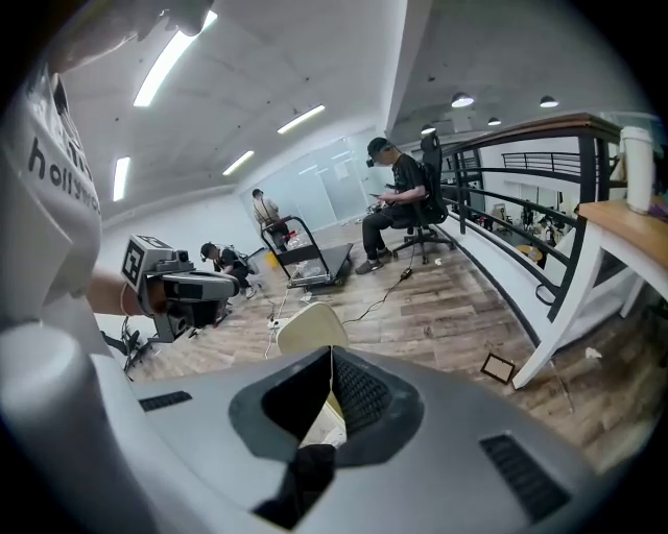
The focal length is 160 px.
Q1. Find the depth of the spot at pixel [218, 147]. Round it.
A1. 3.36 metres or so.

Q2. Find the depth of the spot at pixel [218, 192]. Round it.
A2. 4.65 metres or so.

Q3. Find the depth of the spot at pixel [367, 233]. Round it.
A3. 1.55 metres or so.

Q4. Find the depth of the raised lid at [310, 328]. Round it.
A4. 0.41 metres or so.

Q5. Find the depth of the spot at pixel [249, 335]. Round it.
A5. 1.45 metres or so.

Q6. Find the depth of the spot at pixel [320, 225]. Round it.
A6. 5.19 metres or so.

